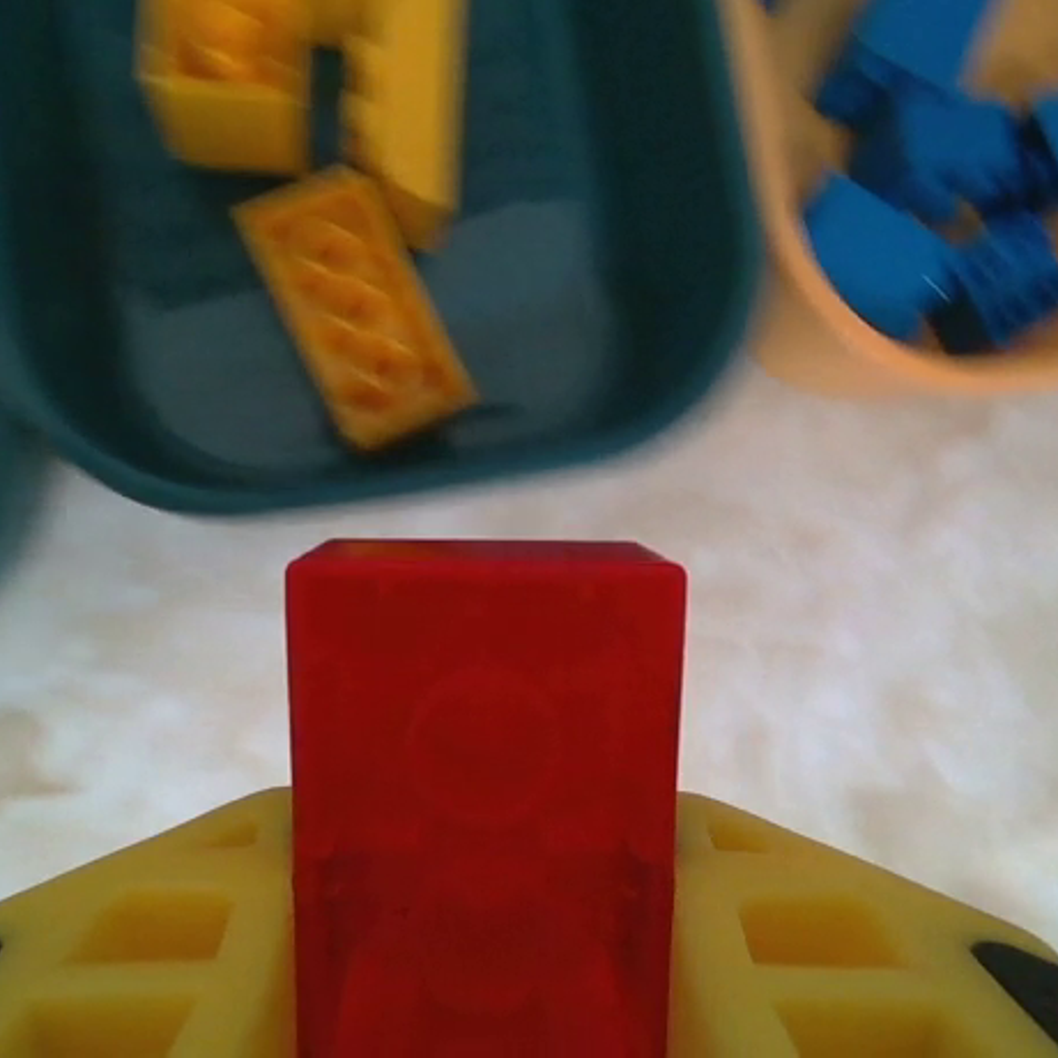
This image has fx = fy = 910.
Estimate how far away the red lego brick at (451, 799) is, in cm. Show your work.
Real size ≈ 2.9 cm
Edges: (295, 799), (675, 799)
Size in the image = 675 − 295 = 380 px
Depth = focal length × real size ÷ size in the image = 910 × 2.9 ÷ 380 = 6.9 cm
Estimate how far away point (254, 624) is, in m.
0.240
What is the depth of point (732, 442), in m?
0.263
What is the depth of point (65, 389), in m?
0.190
